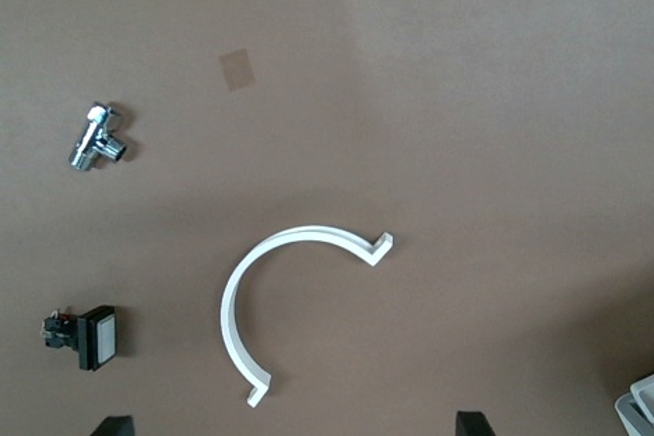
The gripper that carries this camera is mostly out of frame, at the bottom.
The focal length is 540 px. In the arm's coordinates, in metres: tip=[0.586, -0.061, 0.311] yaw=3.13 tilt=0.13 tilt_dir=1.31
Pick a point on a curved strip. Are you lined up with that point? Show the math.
Curved strip: at (308, 234)
Spot straight below the gripper: (331, 215)
Error right in the image ≈ -0.020 m
Error up in the image ≈ -0.013 m
Image right, in the arm's axes = (cos(yaw), sin(yaw)) = (cos(3.13), sin(3.13)) = (-1.000, 0.012)
Image up, in the arm's axes = (-sin(yaw), cos(yaw)) = (-0.012, -1.000)
Move = error right × image right + error up × image up = -0.020 × (-1.000, 0.012) + (-0.013) × (-0.012, -1.000) = (0.020, 0.013) m
Target = tip + move = (0.586, -0.061) + (0.020, 0.013) = (0.606, -0.048) m
Length of the move = √(0.020² + 0.013²) = 0.024 m
Lined up (within 0.02 m)? 0.024 ≥ 0.02, so no
